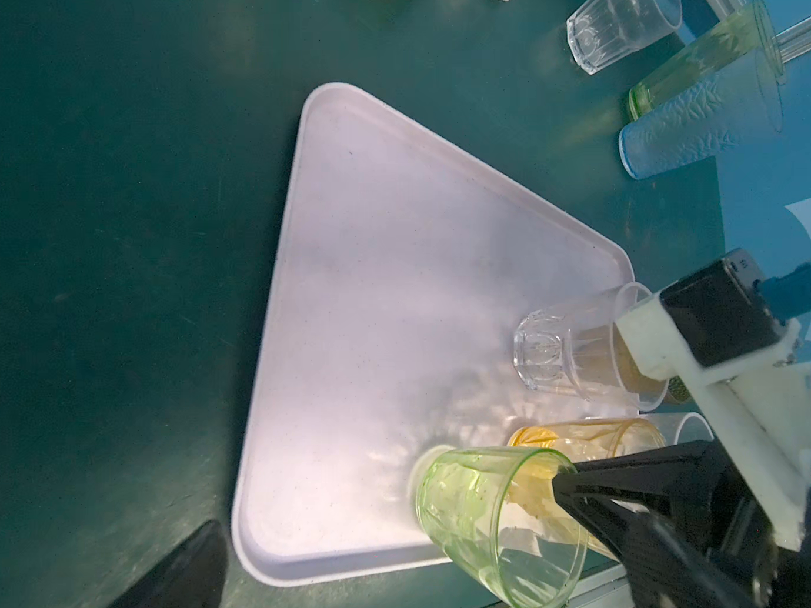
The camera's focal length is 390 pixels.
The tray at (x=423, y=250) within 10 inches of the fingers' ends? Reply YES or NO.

YES

